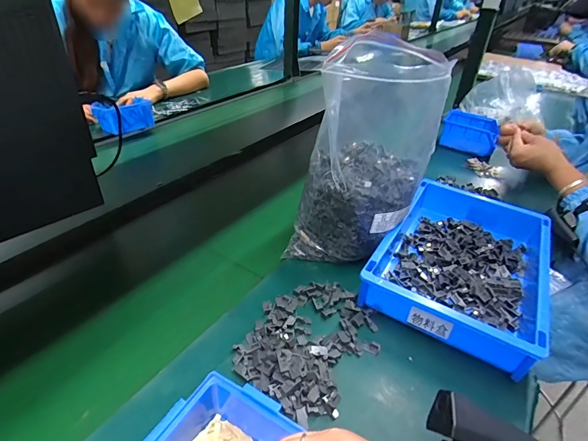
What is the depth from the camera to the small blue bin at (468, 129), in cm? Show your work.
Edges: (442, 125), (496, 141)
Actual size parallel to the image plane ≈ 14.7 cm
Size in pixels = √((496 − 442)² + (141 − 125)²) = 56 px
Focal length ≈ 360 px
Depth = focal length × actual size ÷ size in pixels = 360 × 14.7 ÷ 56 = 94.5 cm
